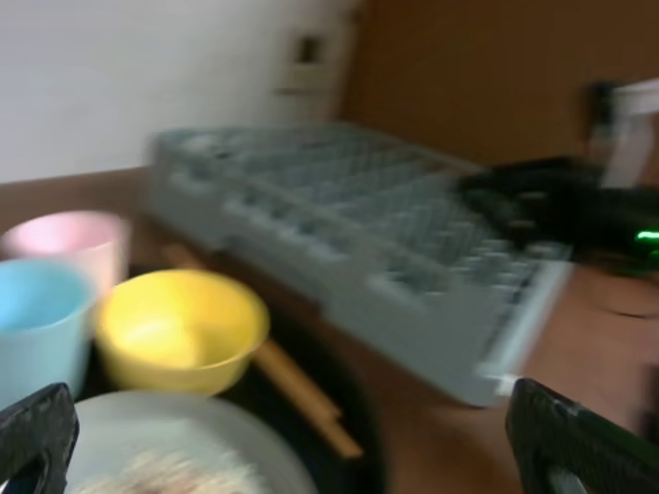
### Suppose the gripper grabbed at its current spot and missed the light-blue cup; from the camera's view, was the light-blue cup to the left or right of the miss?
left

### Placing a thin print of this photo face down on a lightbox and looking down through the paper, which side would the light-blue cup appear on: right or left?
right

